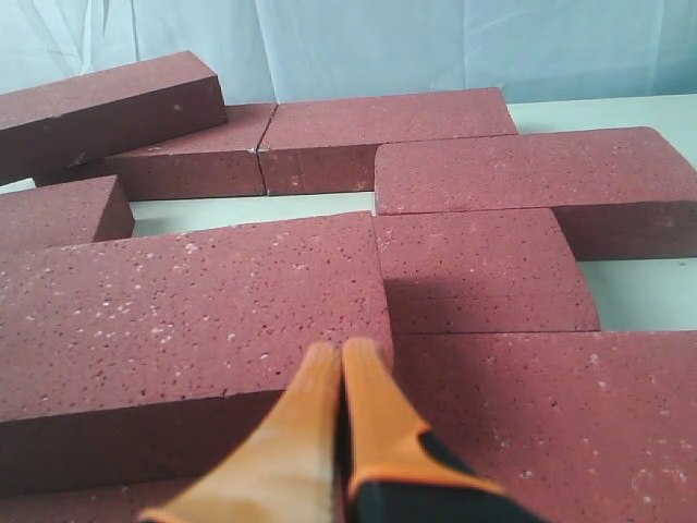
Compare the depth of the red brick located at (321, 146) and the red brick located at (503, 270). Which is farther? That's the red brick located at (321, 146).
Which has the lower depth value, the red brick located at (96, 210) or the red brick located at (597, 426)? Closer: the red brick located at (597, 426)
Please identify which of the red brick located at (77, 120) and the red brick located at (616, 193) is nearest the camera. I'd say the red brick located at (616, 193).
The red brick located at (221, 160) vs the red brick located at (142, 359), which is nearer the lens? The red brick located at (142, 359) sits closer.
